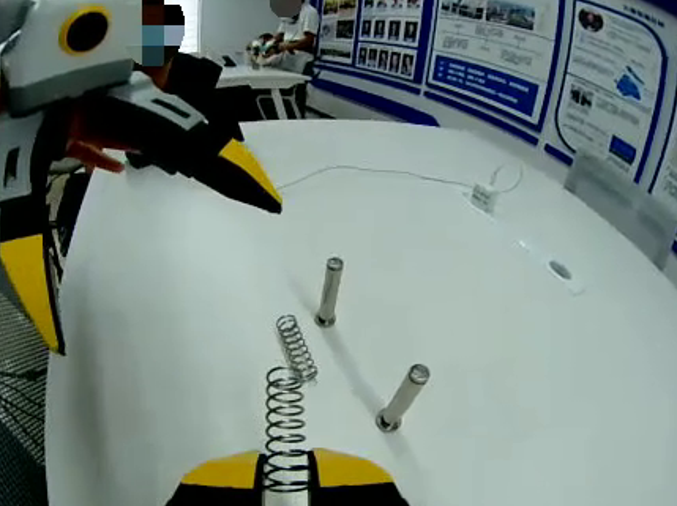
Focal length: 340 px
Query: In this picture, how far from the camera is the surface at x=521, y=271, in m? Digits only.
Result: 0.381
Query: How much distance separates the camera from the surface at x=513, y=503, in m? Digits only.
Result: 0.150
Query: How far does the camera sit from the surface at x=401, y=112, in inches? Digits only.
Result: 120.7
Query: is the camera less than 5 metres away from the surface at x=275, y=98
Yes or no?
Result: Yes.
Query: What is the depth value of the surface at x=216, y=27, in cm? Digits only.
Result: 341.1
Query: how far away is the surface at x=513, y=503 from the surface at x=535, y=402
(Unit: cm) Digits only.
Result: 9.3
